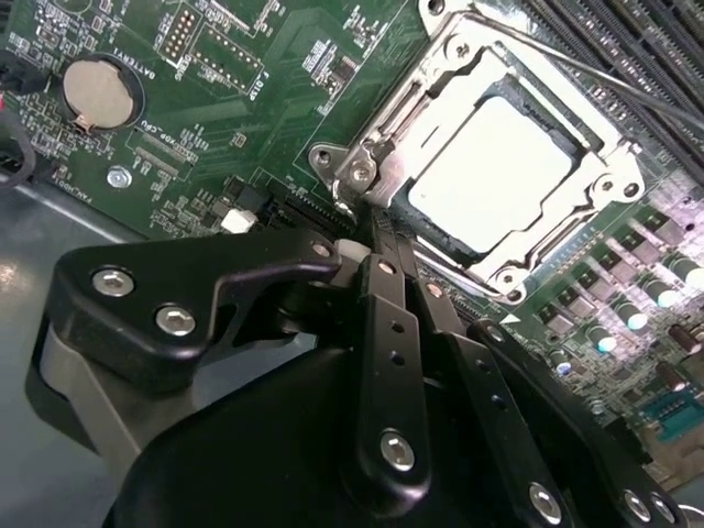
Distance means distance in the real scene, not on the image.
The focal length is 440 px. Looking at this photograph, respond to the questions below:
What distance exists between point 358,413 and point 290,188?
10.0 centimetres

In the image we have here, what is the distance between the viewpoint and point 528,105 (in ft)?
0.446

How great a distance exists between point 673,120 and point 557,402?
0.105 metres

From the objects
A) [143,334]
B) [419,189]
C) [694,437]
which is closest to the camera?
[143,334]

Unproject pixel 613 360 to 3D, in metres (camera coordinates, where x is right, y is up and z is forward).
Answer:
(0.119, -0.044, 0.195)

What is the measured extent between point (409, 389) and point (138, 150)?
12.1 centimetres

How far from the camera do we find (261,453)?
0.199 feet

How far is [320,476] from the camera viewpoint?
6.1 centimetres

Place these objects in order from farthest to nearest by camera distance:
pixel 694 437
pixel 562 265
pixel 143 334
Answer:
1. pixel 694 437
2. pixel 562 265
3. pixel 143 334

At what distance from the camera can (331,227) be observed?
0.156 metres

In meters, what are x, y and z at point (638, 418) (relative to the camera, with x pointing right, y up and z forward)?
(0.143, -0.077, 0.213)

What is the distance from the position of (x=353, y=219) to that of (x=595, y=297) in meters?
0.104

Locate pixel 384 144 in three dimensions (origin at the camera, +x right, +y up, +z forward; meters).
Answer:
(0.011, 0.037, 0.139)

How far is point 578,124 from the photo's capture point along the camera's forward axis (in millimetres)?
140

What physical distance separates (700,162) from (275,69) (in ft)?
0.471

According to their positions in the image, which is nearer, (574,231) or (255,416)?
(255,416)

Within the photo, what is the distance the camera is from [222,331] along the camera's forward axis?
0.304 ft

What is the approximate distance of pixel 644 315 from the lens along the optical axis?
6.77 inches

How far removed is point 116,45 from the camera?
128mm

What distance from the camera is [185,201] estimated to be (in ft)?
0.502

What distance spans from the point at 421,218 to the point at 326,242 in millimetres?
53

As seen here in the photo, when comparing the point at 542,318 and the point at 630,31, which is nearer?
the point at 630,31

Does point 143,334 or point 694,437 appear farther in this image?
point 694,437
